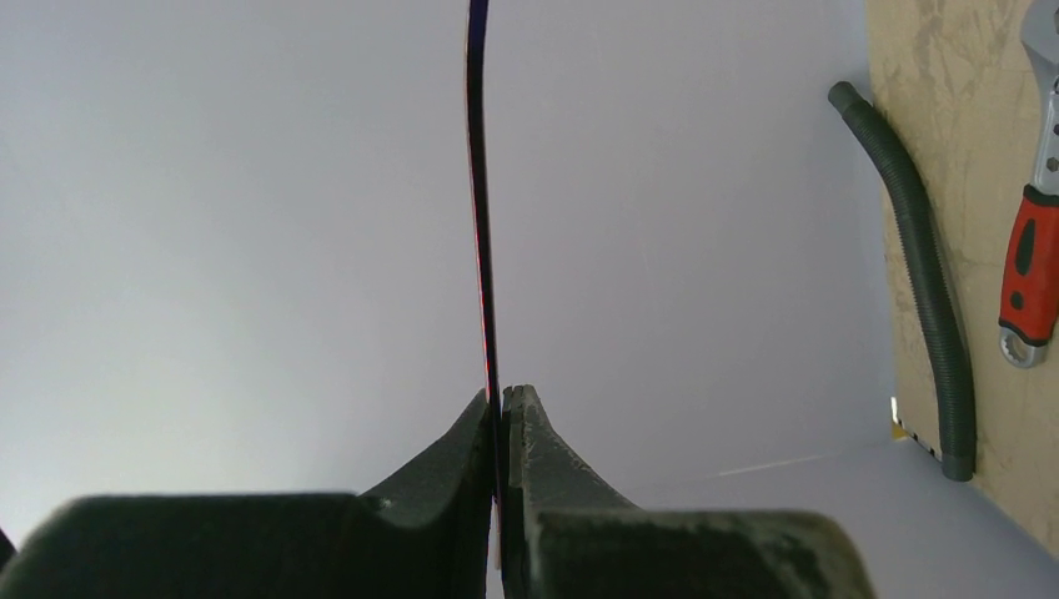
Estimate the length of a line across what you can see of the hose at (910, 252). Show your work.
Real span ≈ 34.4 cm
Opposite edges: (863, 99), (975, 463)
Apparent span = √((975 - 863)² + (463 - 99)²) = 381 px
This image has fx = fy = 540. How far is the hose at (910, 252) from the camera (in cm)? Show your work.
Distance = focal length · real span / apparent span = 540 · 34.4 / 381 = 48.8 cm
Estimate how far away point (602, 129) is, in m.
0.550
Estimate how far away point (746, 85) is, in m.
0.531
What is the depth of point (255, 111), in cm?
54.3
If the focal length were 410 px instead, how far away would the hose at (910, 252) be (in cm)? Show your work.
Distance = focal length · real span / apparent span = 410 · 34.4 / 381 = 37.0 cm
